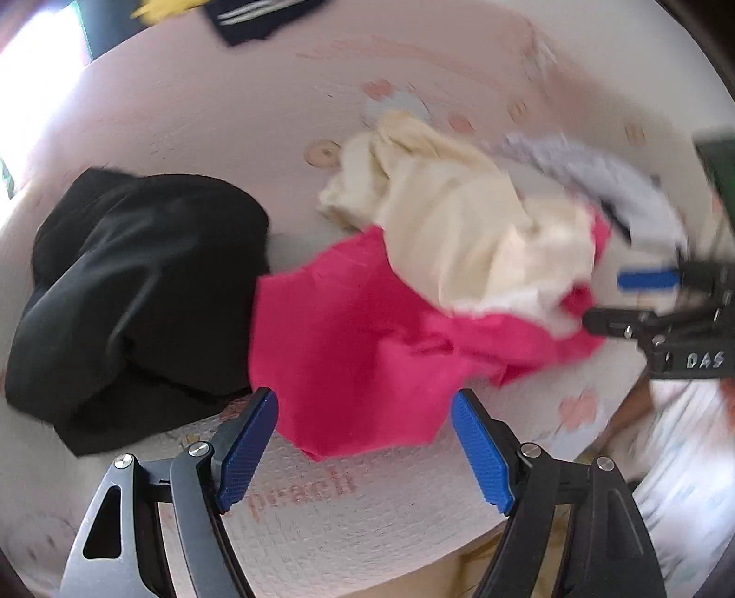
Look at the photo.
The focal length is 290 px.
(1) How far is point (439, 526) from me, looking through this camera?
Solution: Roughly 14.4 centimetres from the viewpoint.
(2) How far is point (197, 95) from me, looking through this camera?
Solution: Roughly 33.8 centimetres from the viewpoint.
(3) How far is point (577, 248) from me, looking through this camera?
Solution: Roughly 20.0 centimetres from the viewpoint.
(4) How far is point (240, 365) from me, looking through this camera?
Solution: Roughly 16.1 centimetres from the viewpoint.
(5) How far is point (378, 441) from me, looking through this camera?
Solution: Roughly 16.2 centimetres from the viewpoint.
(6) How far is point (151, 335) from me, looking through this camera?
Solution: Roughly 12.0 centimetres from the viewpoint.
